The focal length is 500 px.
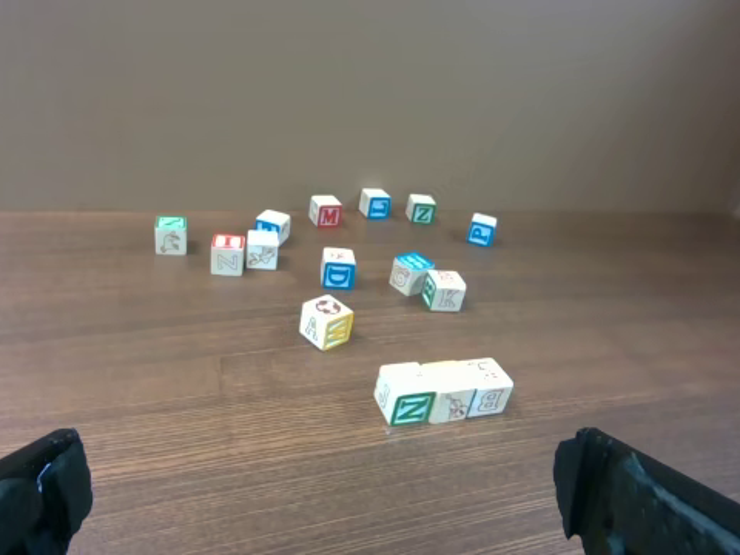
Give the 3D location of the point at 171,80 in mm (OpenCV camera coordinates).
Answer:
(-213, -211, 519)

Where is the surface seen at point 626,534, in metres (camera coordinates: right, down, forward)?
(0.041, 0.041, 0.083)

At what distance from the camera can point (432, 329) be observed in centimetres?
45.3

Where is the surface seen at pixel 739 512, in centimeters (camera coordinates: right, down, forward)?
(4.6, 3.0, 6.6)

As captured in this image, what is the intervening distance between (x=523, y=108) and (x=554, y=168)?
0.12 m

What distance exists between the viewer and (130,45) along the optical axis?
48.9 cm

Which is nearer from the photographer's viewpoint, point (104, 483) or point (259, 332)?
point (104, 483)

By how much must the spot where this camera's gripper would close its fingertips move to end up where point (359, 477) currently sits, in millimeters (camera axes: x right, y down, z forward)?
(2, 86, 206)

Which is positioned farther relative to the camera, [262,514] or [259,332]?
[259,332]

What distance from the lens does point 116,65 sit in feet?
1.62

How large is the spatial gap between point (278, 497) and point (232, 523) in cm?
2.9

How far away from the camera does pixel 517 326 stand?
48.5 centimetres

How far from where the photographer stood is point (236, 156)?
58.5 cm

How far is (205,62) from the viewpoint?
52.4cm

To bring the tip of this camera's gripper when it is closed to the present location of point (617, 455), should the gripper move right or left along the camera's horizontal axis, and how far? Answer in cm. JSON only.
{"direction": "right", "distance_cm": 4.9}

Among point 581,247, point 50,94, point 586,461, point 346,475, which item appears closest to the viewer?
point 586,461

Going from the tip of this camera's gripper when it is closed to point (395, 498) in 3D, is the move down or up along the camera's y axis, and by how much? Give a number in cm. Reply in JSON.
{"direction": "down", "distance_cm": 9.5}

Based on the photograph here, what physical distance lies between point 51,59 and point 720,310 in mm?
769

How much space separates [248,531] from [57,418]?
0.14 meters

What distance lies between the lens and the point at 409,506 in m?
0.29

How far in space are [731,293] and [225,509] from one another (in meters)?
0.65

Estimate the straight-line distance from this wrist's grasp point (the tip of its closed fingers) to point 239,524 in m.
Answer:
0.20

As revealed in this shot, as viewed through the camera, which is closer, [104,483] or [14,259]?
[104,483]

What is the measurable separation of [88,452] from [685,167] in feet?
3.12

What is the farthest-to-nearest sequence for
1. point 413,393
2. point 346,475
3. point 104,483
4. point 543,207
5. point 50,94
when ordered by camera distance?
point 543,207, point 50,94, point 413,393, point 346,475, point 104,483

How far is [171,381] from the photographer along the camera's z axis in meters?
0.34

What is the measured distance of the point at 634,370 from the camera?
45.6cm
